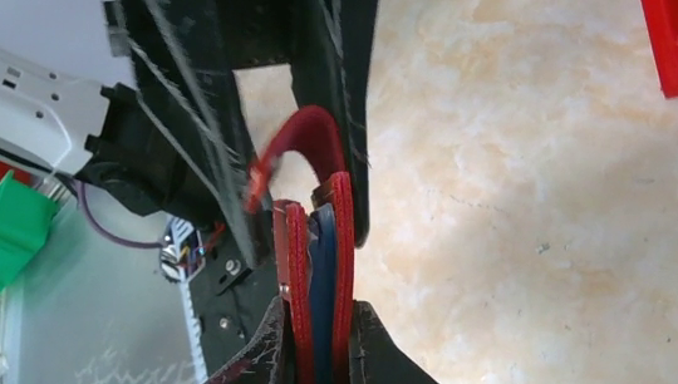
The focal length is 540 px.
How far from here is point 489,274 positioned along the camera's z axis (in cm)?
33.0

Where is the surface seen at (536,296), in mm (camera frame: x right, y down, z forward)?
(113, 60, 305)

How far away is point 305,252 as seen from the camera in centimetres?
11.1

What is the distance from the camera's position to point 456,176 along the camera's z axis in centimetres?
37.7

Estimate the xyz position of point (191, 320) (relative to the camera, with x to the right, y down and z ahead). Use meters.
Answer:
(-0.138, 0.121, 0.504)

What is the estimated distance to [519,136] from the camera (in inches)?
14.01

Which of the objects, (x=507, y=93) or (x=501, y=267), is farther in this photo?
(x=507, y=93)

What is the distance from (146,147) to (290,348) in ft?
1.271

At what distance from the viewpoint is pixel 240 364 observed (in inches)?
3.73

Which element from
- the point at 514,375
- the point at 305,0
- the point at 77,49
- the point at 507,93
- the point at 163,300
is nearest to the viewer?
the point at 305,0

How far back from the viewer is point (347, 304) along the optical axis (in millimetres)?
110

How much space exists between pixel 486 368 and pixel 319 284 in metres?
0.230

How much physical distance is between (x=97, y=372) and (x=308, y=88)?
53.7 centimetres

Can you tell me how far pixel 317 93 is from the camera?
165mm

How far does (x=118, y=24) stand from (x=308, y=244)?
0.376 feet

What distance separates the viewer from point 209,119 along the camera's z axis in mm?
150

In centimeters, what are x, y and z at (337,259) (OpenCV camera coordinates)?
(0.0, 1.4, 11.4)

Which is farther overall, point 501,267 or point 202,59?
point 501,267

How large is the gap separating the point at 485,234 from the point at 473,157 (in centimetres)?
5.8

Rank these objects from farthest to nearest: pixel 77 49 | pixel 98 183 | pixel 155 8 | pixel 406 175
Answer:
pixel 77 49, pixel 98 183, pixel 406 175, pixel 155 8

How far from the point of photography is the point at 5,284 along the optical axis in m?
0.853

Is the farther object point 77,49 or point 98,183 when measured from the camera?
point 77,49

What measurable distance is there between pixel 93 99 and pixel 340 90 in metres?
0.342
